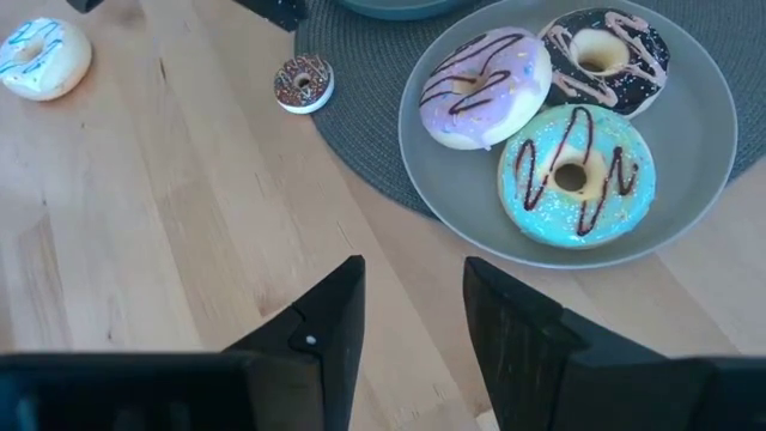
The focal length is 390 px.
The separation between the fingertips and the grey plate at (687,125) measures 23 centimetres.
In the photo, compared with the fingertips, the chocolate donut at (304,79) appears higher.
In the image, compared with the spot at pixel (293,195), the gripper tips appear lower.
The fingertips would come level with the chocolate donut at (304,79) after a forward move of 23 centimetres.
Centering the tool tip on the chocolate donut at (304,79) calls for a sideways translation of 7 centimetres to the left.
